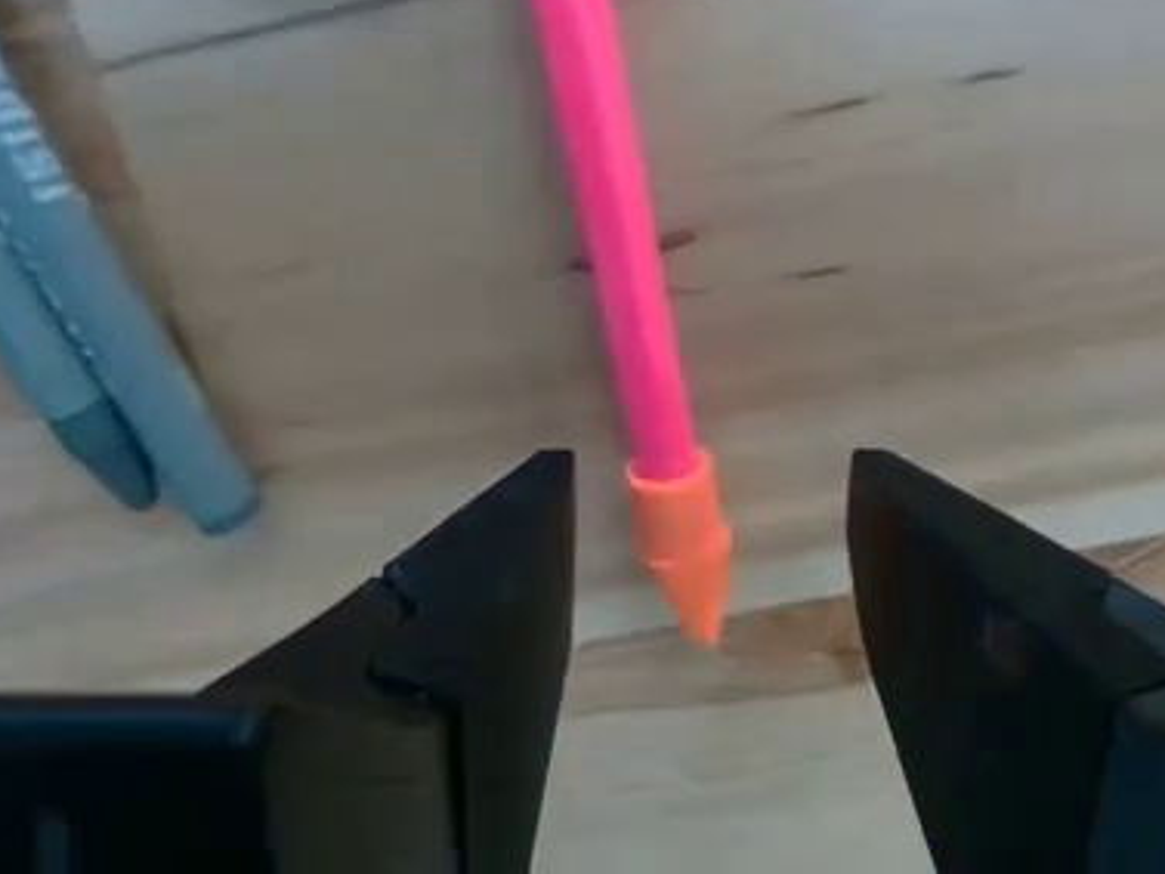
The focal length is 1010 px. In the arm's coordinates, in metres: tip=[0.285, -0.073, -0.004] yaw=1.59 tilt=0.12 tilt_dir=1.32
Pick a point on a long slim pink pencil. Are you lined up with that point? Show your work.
Long slim pink pencil: pixel (675, 483)
Spot straight below the gripper: (720, 473)
Offset right in the picture ≈ -0.005 m
Offset up in the picture ≈ 0.000 m
Picture right, in the arm's axes = (cos(yaw), sin(yaw)) = (cos(1.59), sin(1.59)) = (-0.019, 1.000)
Picture up, in the arm's axes = (-sin(yaw), cos(yaw)) = (-1.000, -0.019)
Move = offset right × picture right + offset up × picture up = -0.005 × (-0.019, 1.000) + 0.000 × (-1.000, -0.019) = (0.000, -0.005) m
Target = tip + move = (0.285, -0.073) + (0.000, -0.005) = (0.285, -0.078) m
Distance to move = √(0.000² + (-0.005)²) = 0.005 m
Lined up (within 0.02 m)? 0.005 < 0.02, so yes
